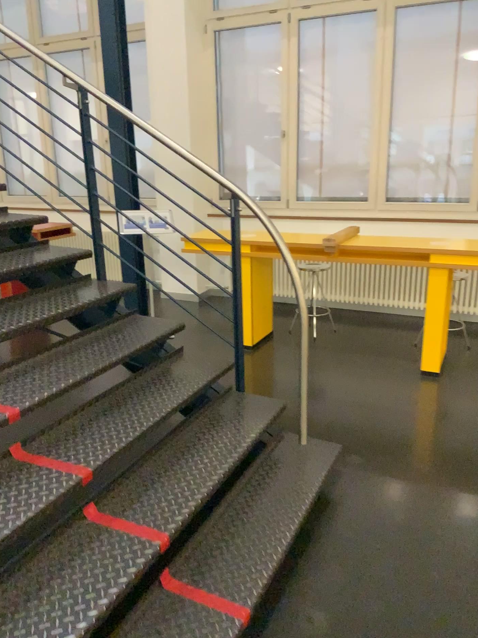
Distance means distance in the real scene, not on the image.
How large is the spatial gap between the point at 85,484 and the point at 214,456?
0.51 m

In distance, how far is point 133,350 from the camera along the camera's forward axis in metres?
2.55

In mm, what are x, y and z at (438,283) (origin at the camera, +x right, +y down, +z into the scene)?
(1313, -231, 3559)

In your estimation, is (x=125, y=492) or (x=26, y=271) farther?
(x=26, y=271)

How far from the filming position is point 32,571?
160cm

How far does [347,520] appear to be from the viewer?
232cm

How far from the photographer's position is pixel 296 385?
11.8 feet

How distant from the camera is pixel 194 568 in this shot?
6.06 feet

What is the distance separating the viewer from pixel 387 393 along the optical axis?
352 cm

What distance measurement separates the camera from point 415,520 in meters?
2.32

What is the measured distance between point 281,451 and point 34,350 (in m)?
1.23

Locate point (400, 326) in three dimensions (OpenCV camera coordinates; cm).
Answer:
(142, 7, 477)

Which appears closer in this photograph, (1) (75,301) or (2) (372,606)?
(2) (372,606)

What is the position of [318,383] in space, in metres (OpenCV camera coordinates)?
(0.55, 0.44, 3.69)

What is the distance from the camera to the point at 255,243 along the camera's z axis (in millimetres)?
4220

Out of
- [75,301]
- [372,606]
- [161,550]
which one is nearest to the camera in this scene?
[161,550]

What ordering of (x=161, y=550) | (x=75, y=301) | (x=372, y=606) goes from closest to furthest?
(x=161, y=550), (x=372, y=606), (x=75, y=301)

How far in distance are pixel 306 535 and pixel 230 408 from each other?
27.3 inches

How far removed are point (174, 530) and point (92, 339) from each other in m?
0.99

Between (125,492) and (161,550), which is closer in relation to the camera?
(161,550)

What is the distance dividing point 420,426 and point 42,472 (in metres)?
2.11

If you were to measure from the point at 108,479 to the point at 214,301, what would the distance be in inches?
41.3

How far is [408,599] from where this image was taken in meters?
1.91
